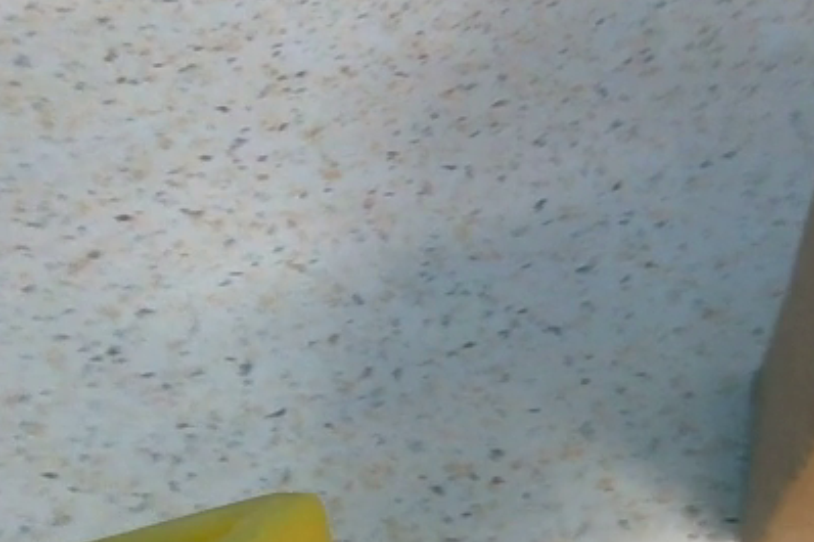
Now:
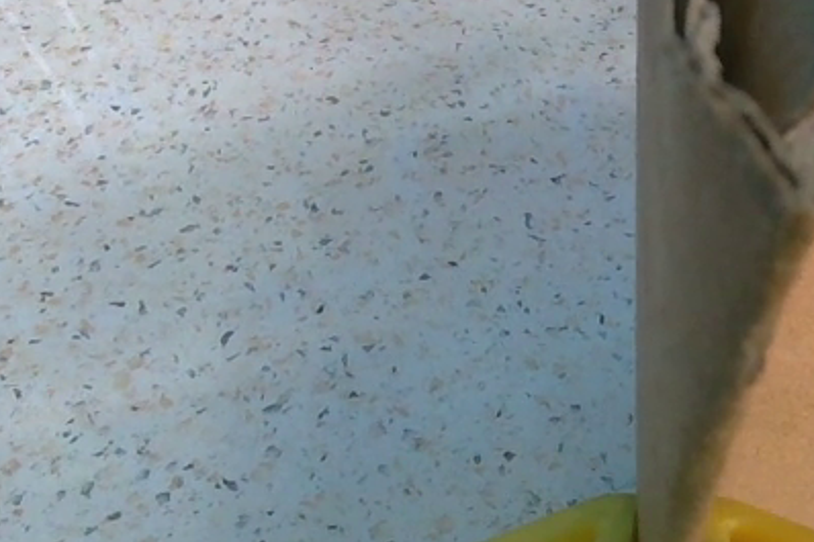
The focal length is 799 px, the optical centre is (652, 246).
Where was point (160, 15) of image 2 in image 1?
out of view
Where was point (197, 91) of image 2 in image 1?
out of view
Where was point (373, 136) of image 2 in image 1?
[649, 26]
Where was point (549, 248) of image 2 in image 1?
[812, 147]
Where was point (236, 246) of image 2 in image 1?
[539, 122]
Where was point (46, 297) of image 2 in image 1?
[390, 154]
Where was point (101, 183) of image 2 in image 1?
[421, 55]
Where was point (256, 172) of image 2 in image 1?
[550, 54]
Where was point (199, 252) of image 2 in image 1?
[508, 125]
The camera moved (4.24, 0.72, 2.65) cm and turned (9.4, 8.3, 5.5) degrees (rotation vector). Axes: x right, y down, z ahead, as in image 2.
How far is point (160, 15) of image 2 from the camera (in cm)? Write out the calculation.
Match in image 1: out of view, so can't triangulate
Depth by eye ~ 27.7 cm
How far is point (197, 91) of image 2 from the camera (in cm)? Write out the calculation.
Match in image 1: out of view, so can't triangulate
Depth by eye ~ 25.7 cm
